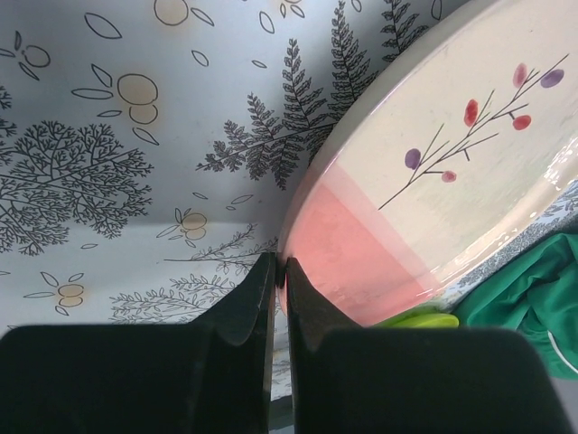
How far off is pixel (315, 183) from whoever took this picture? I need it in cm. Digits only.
12.4
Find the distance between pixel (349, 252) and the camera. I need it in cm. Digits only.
18.5
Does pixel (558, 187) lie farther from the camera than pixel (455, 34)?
Yep
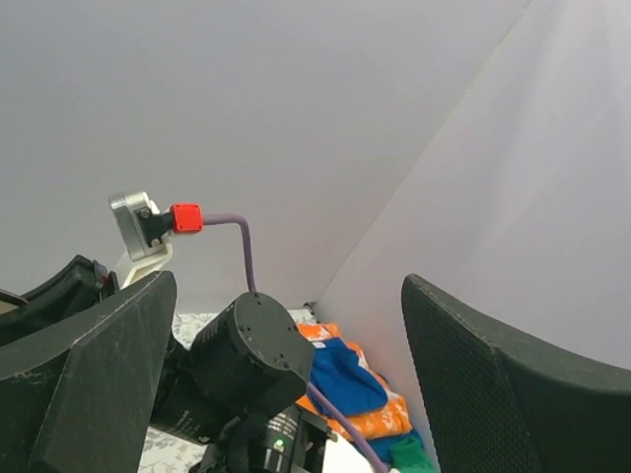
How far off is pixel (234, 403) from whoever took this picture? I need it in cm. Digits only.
30.6
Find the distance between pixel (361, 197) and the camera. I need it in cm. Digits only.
103.2
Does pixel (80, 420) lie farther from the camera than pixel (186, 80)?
Nope
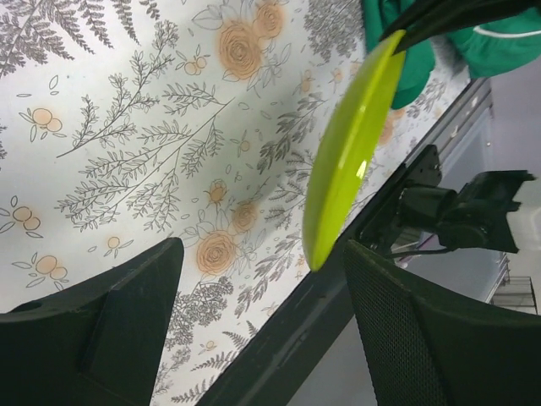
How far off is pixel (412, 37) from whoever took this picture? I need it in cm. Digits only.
16.9
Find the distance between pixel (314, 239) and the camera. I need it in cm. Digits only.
16.2
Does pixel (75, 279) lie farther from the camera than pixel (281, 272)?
Nope
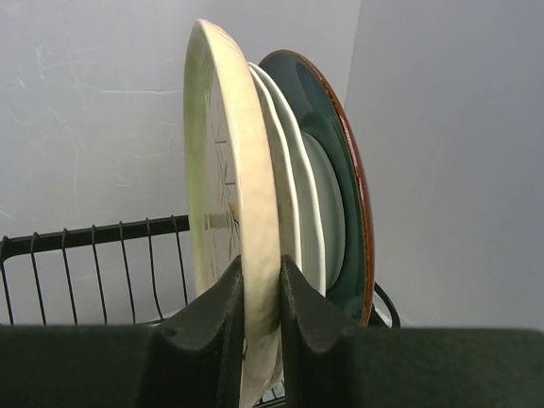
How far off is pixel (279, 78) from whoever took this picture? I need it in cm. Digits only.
21.5
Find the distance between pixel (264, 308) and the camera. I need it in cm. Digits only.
12.4
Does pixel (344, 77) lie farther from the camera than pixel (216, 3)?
Yep
